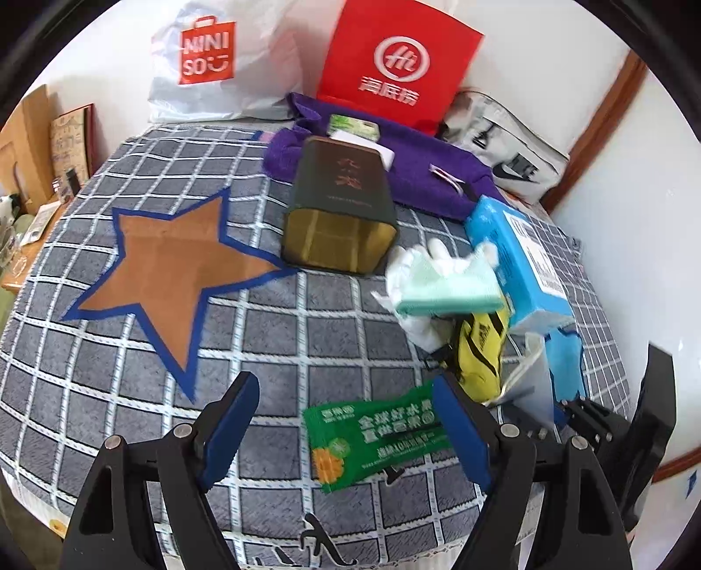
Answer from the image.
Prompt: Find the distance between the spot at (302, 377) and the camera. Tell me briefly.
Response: From the lens, the spot at (302, 377) is about 165 mm away.

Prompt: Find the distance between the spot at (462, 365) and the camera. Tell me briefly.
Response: From the lens, the spot at (462, 365) is about 169 mm away.

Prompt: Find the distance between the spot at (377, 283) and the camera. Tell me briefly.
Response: From the lens, the spot at (377, 283) is about 225 mm away.

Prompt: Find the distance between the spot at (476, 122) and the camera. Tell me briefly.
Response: From the lens, the spot at (476, 122) is about 386 mm away.

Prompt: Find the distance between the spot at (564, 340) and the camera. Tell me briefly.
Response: From the lens, the spot at (564, 340) is about 269 mm away.

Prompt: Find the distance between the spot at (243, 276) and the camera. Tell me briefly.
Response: From the lens, the spot at (243, 276) is about 191 mm away.

